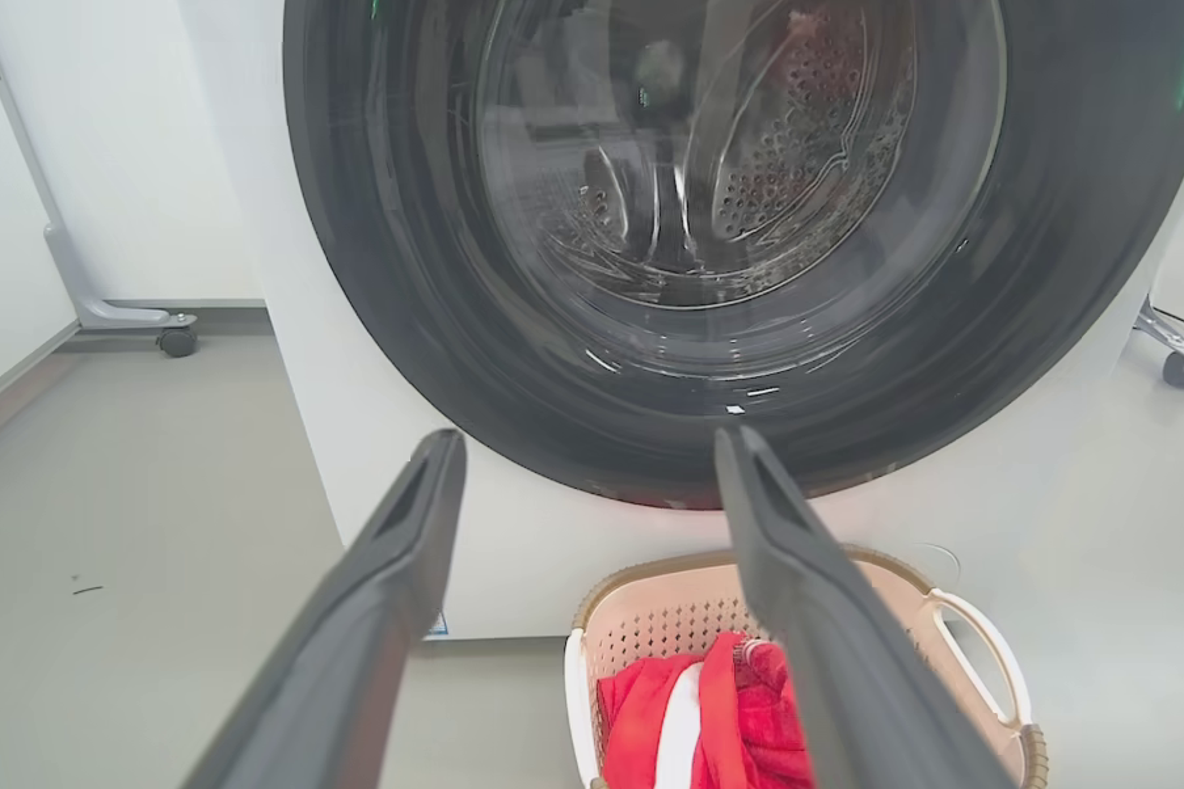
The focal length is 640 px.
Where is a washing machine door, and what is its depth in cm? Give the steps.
Position in the image: (370, 202)
Opposite edges: (302, 192), (1175, 192)
Apparent size = 1175 - 302 = 873 px
Real size ≈ 45.2 cm
Distance = focal length × real size / apparent size = 640 × 45.2 / 873 = 33.1 cm
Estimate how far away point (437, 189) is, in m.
0.363
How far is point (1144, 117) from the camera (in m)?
0.303
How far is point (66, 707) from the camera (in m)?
0.529
